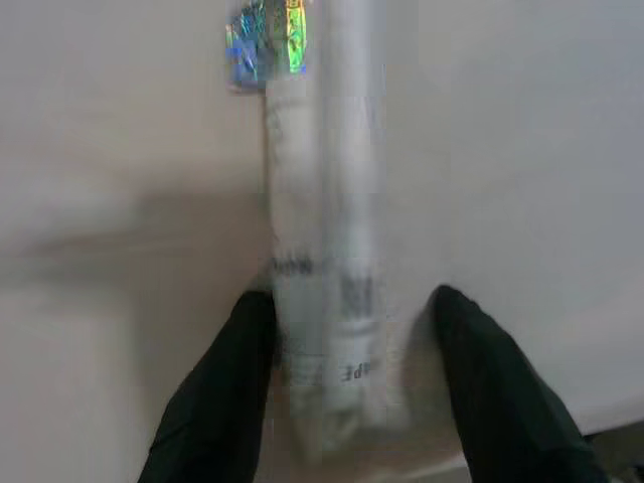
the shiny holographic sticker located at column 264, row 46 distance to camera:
8.5 centimeters
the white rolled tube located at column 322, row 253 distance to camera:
9.0 centimeters
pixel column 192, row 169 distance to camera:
9.9 centimeters
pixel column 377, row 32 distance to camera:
9.6 centimeters
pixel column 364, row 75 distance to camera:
8.7 centimeters
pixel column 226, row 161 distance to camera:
9.7 centimeters
